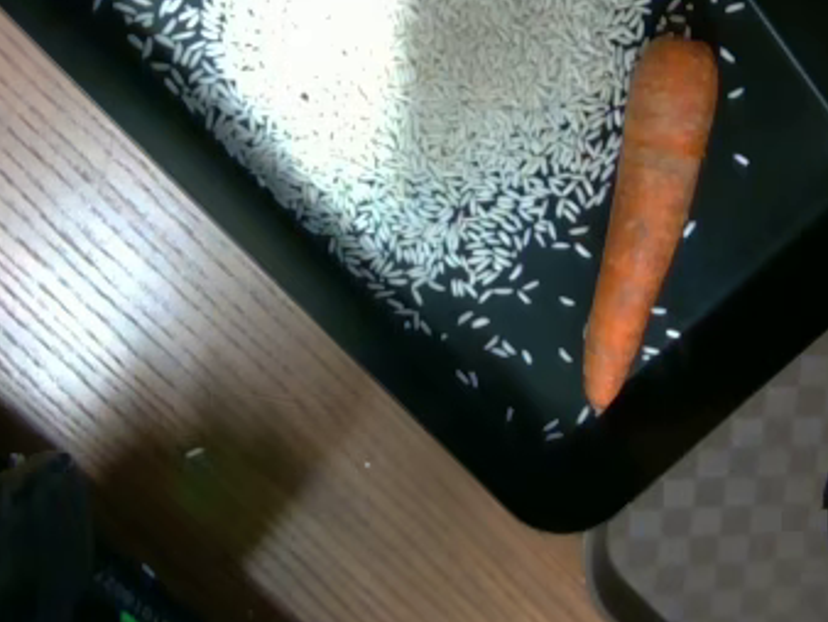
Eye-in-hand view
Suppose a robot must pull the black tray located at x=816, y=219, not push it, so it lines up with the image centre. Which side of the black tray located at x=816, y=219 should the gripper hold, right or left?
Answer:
Left
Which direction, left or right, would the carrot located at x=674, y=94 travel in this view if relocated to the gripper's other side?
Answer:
Left
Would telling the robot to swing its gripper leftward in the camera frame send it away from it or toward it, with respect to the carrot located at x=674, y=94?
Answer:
Away from it
